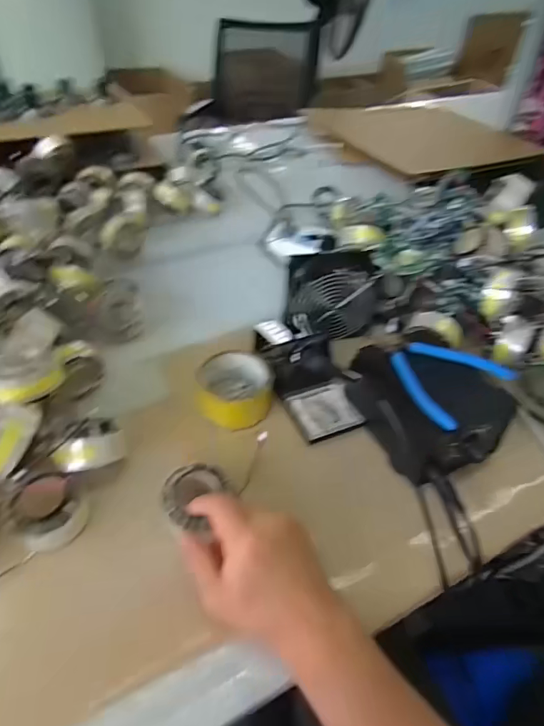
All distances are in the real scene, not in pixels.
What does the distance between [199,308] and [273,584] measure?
0.52 metres

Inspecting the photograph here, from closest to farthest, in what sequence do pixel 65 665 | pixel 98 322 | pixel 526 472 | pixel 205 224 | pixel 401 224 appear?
1. pixel 65 665
2. pixel 526 472
3. pixel 98 322
4. pixel 401 224
5. pixel 205 224

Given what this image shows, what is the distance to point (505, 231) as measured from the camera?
66.8 cm

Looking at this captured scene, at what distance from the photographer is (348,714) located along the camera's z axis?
334 millimetres

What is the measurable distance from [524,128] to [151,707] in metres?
1.53

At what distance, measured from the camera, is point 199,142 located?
121.4 centimetres

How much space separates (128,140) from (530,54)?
3.439 ft

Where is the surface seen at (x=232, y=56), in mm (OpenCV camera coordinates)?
(-182, -1403, 2087)

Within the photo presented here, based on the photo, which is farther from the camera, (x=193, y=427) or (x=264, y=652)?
(x=193, y=427)

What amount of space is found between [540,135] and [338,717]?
148.6 cm

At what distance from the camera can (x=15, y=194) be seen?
714 mm

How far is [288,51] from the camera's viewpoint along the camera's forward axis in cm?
213.0

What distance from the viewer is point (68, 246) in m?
0.67

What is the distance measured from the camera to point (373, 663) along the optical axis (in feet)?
1.15

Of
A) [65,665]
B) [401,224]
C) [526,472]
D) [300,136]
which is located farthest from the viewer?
[300,136]

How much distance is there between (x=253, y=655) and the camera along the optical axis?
34.7cm

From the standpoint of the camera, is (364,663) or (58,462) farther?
(58,462)

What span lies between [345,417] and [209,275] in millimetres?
415

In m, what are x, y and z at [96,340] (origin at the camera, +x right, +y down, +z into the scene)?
(-0.232, -0.030, 0.600)

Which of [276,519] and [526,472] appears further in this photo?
[526,472]

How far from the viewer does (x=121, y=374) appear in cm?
59.6

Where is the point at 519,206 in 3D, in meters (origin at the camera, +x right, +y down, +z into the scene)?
(0.342, -0.216, 0.629)

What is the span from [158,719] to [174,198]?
0.80 m
